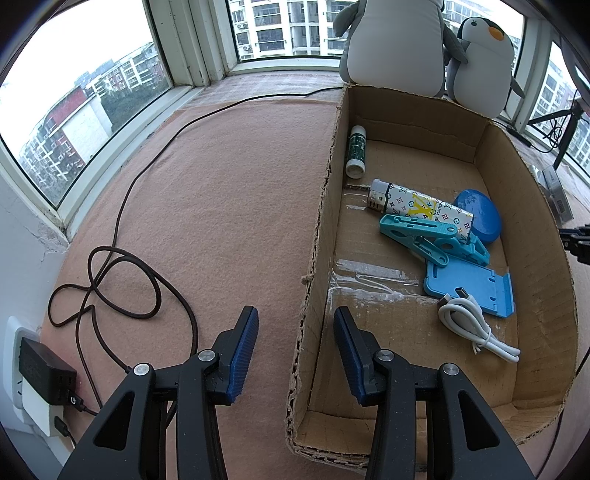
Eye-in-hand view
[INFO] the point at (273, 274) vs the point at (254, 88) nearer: The point at (273, 274)
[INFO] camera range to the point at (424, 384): 2.5 in
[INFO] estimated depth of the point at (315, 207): 6.9 in
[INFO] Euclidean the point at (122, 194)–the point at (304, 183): 8.9 in
